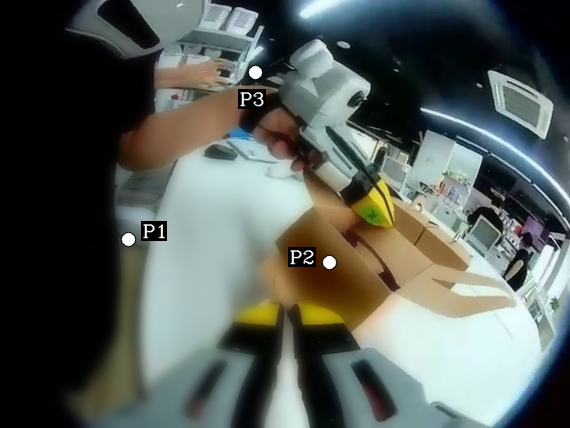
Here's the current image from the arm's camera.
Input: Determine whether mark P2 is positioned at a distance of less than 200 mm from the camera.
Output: yes
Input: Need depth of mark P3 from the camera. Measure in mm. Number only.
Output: 4213
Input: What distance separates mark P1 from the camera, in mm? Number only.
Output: 266
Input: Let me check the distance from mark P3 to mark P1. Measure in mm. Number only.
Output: 5769
